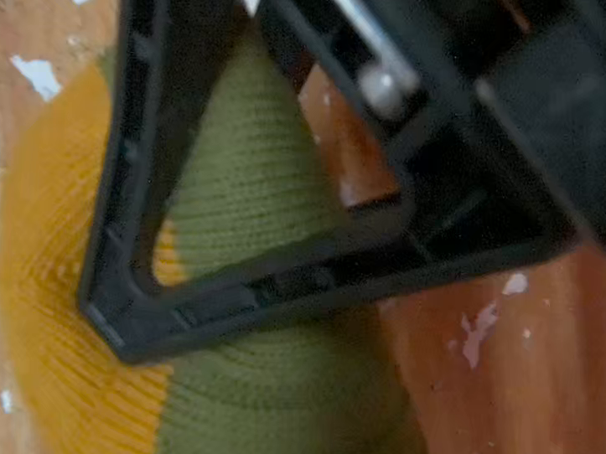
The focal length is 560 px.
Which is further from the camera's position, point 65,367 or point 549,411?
point 549,411

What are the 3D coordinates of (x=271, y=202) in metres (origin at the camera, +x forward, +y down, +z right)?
(0.087, -0.003, -0.004)

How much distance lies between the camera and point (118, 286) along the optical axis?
0.094 metres

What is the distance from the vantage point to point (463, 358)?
0.523ft

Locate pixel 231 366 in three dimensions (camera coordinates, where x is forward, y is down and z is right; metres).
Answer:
(0.089, 0.021, -0.011)

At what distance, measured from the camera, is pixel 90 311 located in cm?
9.8

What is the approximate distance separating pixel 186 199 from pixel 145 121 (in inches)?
0.51

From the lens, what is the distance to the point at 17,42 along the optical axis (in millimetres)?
132

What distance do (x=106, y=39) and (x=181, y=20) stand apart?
6.9 cm

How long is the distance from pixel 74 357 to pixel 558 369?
14.3cm

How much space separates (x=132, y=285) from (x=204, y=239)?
1.4 centimetres

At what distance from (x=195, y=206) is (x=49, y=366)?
0.037m

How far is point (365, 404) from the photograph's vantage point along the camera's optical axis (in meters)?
0.094

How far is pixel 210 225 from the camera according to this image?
0.088 metres

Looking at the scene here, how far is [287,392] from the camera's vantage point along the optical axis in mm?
89

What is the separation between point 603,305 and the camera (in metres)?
0.179

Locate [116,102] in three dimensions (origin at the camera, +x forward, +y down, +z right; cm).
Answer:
(8.3, -1.6, -2.5)

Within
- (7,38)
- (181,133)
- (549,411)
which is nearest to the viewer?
(181,133)

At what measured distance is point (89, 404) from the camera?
0.096 metres

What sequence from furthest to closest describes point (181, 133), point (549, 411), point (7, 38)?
point (549, 411) → point (7, 38) → point (181, 133)

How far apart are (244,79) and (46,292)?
4.6cm

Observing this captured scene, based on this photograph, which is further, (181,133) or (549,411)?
(549,411)
